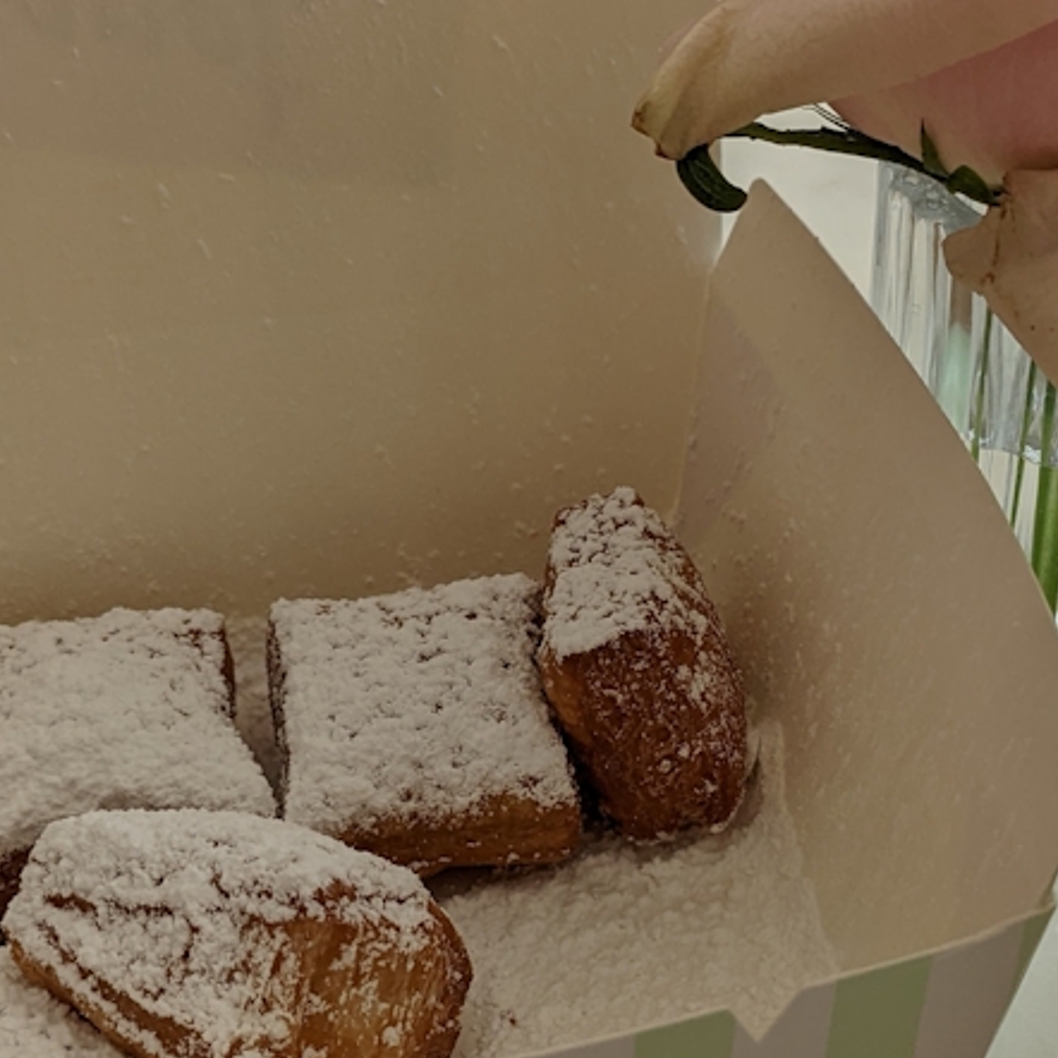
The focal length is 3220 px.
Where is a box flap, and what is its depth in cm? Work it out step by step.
Position in the image: (874, 609)
Edge pixels: (752, 192), (980, 927)
Size in pixels = √((980 − 752)² + (927 − 192)²) = 770 px
True size ≈ 8.7 cm
Distance from the camera = focal length × true size ÷ size in pixels = 3220 × 8.7 ÷ 770 = 36.4 cm
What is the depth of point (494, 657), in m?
0.381
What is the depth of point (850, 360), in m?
0.368
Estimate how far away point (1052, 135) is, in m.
0.315
